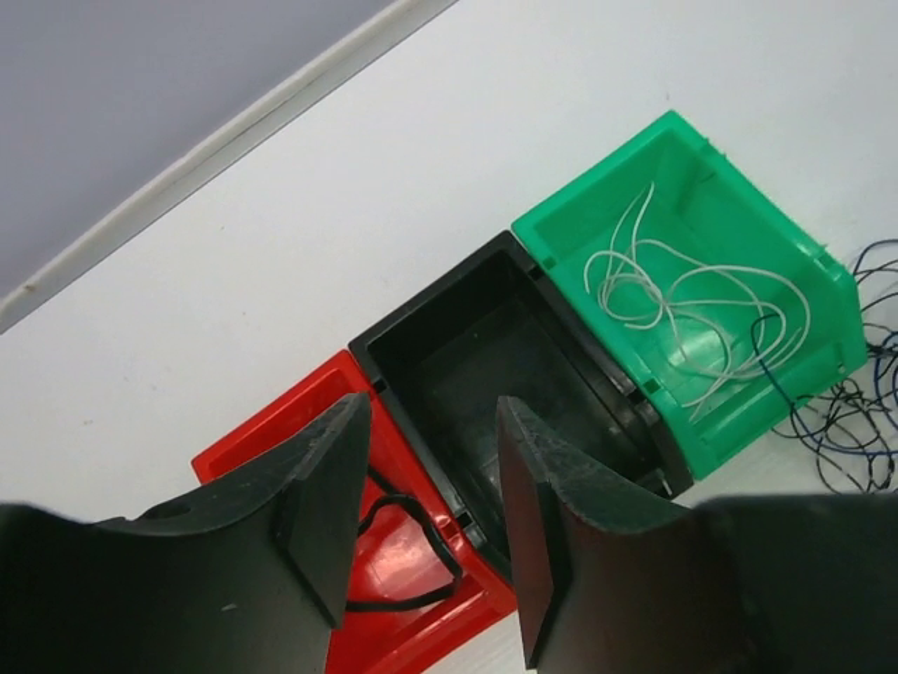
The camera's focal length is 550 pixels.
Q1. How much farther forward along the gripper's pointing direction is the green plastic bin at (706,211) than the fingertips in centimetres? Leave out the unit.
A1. 19.4

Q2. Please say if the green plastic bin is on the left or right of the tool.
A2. right

